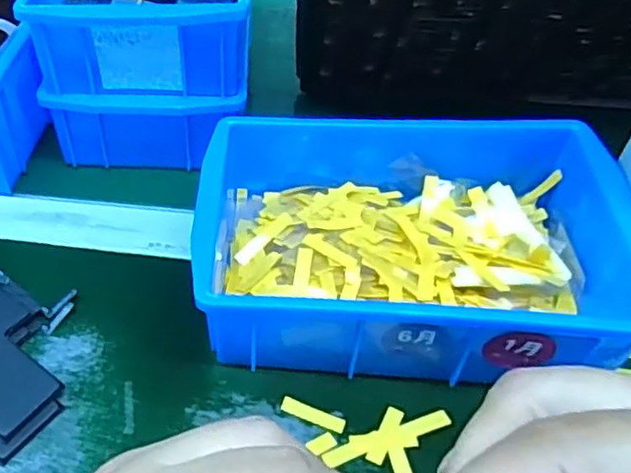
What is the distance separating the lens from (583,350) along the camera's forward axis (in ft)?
0.998

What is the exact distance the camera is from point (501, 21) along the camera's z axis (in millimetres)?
395

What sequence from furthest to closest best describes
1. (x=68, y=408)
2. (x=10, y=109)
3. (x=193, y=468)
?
(x=10, y=109) > (x=68, y=408) > (x=193, y=468)

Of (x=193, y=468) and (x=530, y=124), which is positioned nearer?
(x=193, y=468)

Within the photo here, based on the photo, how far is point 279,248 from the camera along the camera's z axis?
1.153ft

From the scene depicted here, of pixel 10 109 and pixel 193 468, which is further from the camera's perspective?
pixel 10 109

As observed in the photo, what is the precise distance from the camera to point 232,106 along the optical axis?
38.8 cm

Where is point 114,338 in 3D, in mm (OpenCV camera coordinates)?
(-109, 55, 330)

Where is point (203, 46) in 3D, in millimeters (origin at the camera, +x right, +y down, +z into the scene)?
(-65, -109, 357)

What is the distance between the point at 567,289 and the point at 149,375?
8.56 inches

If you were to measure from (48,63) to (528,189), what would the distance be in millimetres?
290

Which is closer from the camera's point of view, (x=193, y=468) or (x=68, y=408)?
(x=193, y=468)

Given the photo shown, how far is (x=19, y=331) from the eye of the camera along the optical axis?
1.046 feet

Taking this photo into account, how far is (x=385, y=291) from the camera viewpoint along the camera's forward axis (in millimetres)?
336

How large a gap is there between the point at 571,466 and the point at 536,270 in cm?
21.0

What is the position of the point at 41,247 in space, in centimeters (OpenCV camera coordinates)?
(-16.7, 0.7, 36.3)

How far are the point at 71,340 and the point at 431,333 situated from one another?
181 mm

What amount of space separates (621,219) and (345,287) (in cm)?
12.8

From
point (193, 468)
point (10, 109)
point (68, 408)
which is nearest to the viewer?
point (193, 468)

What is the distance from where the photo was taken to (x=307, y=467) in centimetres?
16.0

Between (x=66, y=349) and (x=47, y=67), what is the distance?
0.562 feet

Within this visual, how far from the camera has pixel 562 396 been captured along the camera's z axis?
0.168 m

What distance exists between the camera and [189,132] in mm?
403
